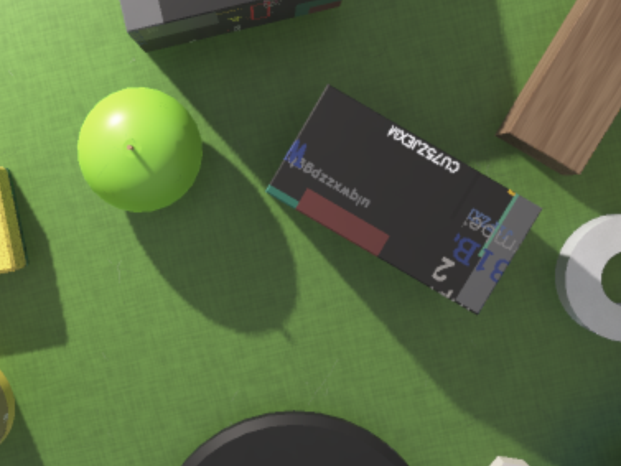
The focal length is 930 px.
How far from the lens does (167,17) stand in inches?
18.20

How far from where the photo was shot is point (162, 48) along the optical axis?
0.53 m

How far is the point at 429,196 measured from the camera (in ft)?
1.52

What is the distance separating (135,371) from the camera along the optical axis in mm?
541

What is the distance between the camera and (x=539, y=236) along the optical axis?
0.55 metres
